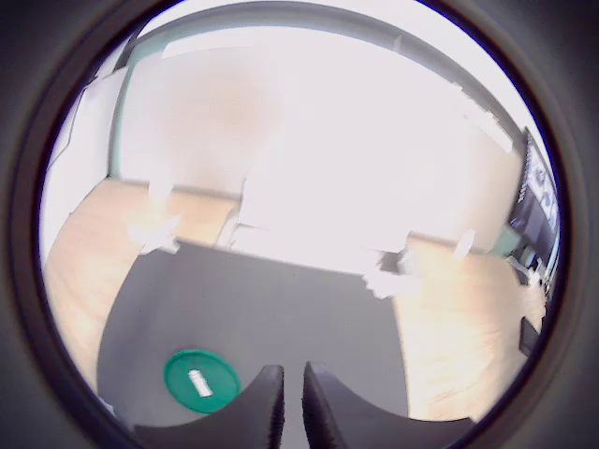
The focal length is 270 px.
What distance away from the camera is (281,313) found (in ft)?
1.029

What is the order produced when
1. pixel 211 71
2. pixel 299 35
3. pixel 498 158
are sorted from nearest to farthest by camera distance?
pixel 299 35, pixel 211 71, pixel 498 158

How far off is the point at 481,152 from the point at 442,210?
0.179 meters

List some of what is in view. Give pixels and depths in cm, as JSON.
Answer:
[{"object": "terminal", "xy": [198, 382], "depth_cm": 20.1}, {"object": "lid", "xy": [179, 375], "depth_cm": 19.8}]

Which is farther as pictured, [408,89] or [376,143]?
[376,143]

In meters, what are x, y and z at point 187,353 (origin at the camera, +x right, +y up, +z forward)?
(-0.121, -0.129, 0.222)

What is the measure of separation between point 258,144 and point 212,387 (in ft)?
1.248

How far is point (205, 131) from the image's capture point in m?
0.407

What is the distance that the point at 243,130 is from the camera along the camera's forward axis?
0.409 metres

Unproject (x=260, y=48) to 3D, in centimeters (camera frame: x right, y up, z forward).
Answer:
(-6.8, 30.2, 31.0)

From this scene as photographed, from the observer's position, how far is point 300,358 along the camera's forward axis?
26.6 cm

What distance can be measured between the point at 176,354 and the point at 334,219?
1.191 ft

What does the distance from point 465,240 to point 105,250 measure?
0.757m

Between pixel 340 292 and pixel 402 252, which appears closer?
pixel 340 292

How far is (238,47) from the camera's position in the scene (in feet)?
1.002

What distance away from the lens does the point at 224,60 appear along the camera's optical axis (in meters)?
0.321

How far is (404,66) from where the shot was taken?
31.0 centimetres

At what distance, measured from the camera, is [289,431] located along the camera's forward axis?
17.6 centimetres
